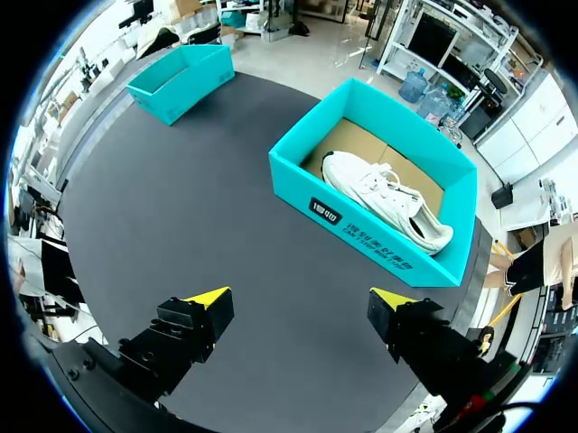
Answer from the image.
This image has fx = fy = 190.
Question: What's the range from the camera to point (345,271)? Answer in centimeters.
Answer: Close to 35.3cm.

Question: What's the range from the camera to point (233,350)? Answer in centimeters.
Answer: Close to 29.5cm.

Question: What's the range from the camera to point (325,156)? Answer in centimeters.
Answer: Close to 35.9cm.

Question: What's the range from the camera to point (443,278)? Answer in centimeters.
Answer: Close to 23.3cm.

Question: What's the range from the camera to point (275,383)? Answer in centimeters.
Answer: Close to 27.9cm.

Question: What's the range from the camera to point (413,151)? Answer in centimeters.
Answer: Close to 40.0cm.

